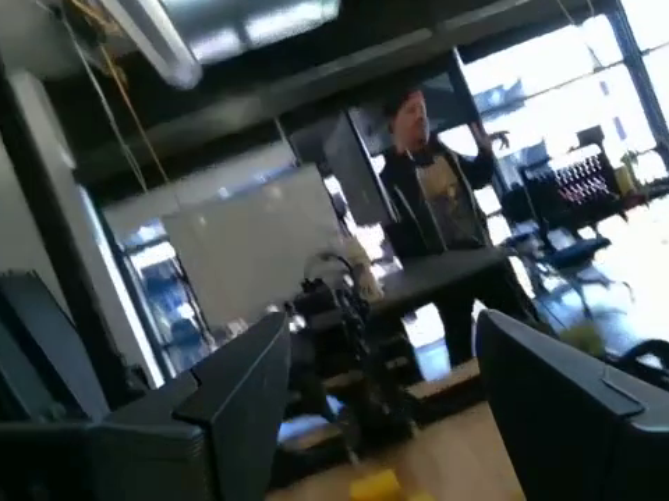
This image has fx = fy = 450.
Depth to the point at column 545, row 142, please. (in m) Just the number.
2.97

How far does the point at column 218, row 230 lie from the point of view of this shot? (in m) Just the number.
3.17

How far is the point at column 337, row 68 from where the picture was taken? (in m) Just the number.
3.10

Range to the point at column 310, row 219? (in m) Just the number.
3.14

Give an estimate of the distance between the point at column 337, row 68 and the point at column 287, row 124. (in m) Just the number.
0.53

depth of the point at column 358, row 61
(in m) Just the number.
3.08

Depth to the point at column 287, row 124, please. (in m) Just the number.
3.31

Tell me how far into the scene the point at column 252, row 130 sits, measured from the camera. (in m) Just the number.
3.31

